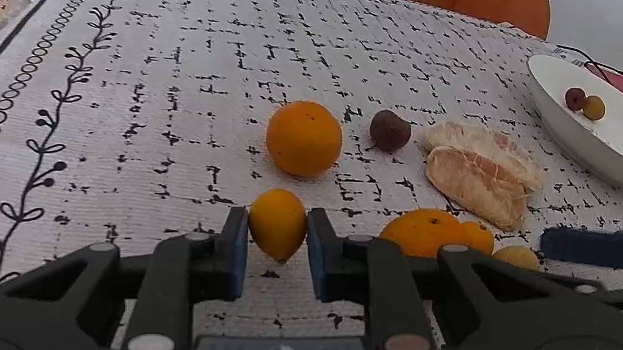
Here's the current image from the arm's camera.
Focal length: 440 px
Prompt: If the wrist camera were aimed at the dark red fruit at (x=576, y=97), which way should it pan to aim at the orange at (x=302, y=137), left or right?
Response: left

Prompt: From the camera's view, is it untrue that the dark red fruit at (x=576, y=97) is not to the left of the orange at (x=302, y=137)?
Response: no

